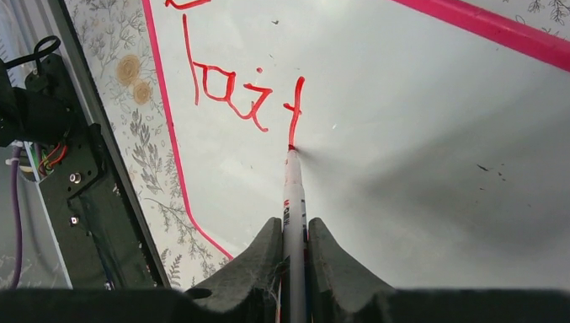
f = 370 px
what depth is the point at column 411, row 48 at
4.9 in
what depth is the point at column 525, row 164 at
4.7 in
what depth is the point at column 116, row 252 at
17.3 in
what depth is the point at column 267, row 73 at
7.0 in
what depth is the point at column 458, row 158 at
5.4 in
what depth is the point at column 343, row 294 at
2.8 in
